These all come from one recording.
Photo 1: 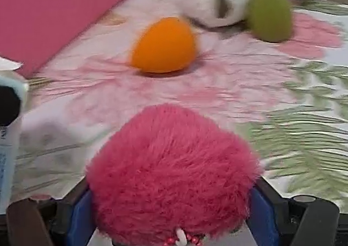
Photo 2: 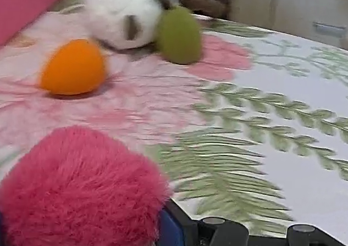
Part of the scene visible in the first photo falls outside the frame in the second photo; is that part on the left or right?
left
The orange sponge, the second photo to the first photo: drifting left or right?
right
